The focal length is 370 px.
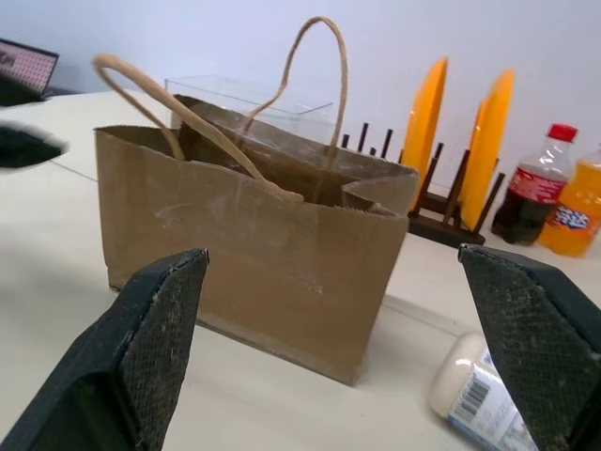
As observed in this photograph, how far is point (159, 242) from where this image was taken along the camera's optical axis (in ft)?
0.835

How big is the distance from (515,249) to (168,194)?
1.420 feet

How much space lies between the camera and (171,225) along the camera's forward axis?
0.805 ft

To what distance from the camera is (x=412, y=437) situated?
0.717 feet

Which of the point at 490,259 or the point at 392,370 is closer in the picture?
the point at 490,259

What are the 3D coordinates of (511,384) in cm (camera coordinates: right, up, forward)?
(4.7, -3.5, 8.0)

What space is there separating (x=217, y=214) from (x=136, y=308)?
16.8 cm

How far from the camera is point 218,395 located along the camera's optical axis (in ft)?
0.735

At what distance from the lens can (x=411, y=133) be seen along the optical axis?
42.3 centimetres

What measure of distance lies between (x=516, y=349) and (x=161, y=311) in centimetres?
7.3

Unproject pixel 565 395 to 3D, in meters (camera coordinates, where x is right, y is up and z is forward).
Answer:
(0.047, -0.029, 0.064)

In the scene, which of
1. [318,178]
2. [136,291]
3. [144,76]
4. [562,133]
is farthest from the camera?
[562,133]

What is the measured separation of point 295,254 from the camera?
0.741 feet

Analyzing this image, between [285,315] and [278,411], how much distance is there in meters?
0.058

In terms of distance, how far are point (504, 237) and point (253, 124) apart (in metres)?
0.392

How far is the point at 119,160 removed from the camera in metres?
0.237

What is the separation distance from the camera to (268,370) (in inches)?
9.63

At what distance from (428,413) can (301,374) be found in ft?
0.275

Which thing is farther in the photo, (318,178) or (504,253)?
(318,178)

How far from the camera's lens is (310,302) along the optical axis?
9.29 inches

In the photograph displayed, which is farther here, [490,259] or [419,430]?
[419,430]

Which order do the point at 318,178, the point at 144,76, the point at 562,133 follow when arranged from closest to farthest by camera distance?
the point at 144,76, the point at 318,178, the point at 562,133

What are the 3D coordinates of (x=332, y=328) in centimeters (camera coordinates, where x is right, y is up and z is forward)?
(2.4, -6.6, 23.8)
